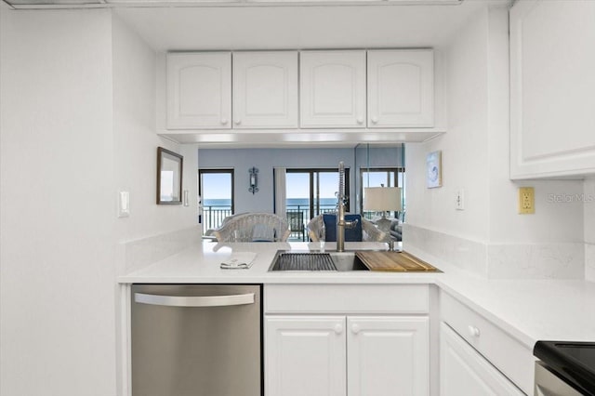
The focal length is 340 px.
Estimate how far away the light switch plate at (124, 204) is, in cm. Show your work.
Edges: (124, 191), (124, 217)
Physical span ≈ 12.1 cm
Span in pixels = 217 - 191 = 26 px
Distance from the camera = focal length × physical span / span in pixels = 340 × 12.1 / 26 = 158.2 cm
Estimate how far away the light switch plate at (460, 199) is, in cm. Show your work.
Edges: (459, 189), (459, 210)
Physical span ≈ 11.0 cm
Span in pixels = 210 - 189 = 21 px
Distance from the camera = focal length × physical span / span in pixels = 340 × 11.0 / 21 = 178.1 cm
